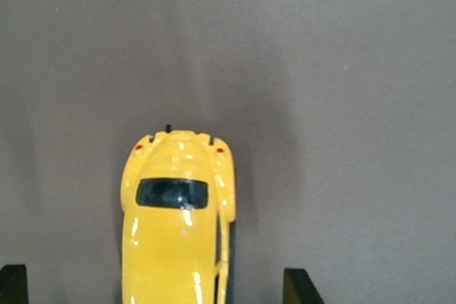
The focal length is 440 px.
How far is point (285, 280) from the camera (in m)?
0.14
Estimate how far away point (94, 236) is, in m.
0.19
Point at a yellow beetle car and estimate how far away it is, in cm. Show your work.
Position in the image: (178, 175)
Edges: (122, 255), (230, 257)
Size in pixels = sqrt((230 - 122)**2 + (257 - 255)**2) = 108 px
True size ~ 4.0 cm
Distance = focal length * true size / size in pixels = 440 * 4.0 / 108 = 16.3 cm
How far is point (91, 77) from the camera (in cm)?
18.7
